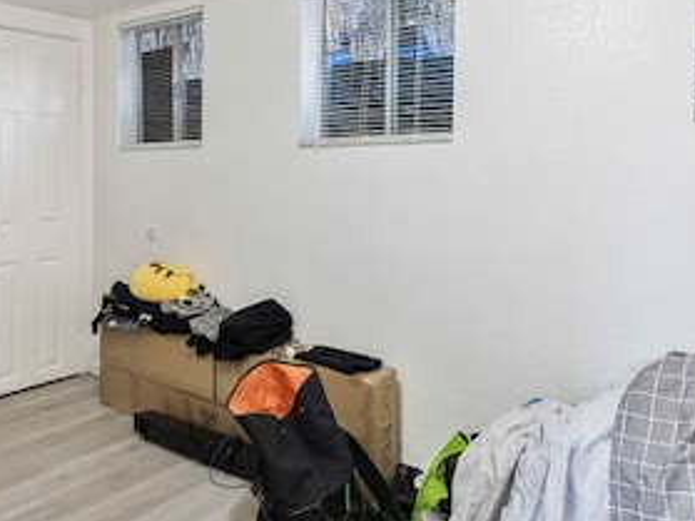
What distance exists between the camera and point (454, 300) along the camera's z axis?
252cm

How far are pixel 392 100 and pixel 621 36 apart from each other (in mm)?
926

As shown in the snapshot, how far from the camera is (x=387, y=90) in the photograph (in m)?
2.67

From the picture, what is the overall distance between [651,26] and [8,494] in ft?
9.63

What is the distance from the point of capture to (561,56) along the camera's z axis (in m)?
2.18

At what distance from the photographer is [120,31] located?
138 inches

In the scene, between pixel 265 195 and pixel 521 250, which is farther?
pixel 265 195

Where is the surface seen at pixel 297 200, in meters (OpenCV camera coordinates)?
(-0.25, -0.30, 2.92)

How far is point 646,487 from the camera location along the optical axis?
166 centimetres

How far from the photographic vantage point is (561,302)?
228 cm

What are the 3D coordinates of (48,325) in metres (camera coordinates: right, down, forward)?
(-1.84, 0.38, 3.72)

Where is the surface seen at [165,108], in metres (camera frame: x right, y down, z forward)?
(-1.09, -0.92, 3.51)

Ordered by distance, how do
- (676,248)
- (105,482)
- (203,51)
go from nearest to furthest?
(676,248) → (105,482) → (203,51)

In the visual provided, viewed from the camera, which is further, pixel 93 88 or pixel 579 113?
pixel 93 88

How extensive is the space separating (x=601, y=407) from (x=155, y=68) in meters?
2.93

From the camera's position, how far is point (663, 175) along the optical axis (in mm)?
2062

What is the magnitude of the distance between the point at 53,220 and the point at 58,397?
3.39ft

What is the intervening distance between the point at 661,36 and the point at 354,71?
4.04ft

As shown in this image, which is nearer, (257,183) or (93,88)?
(257,183)

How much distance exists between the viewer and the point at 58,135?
359cm

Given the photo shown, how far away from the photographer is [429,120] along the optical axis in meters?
2.57

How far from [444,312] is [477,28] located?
1.11 metres

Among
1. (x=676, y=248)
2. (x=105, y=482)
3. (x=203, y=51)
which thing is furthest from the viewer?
(x=203, y=51)
